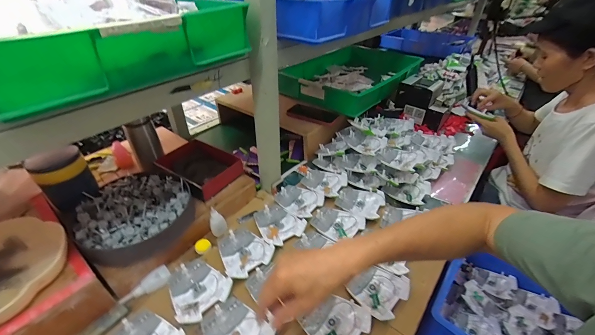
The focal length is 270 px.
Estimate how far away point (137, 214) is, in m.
0.533
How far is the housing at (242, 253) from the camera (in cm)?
56.5
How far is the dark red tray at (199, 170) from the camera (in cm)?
68.1
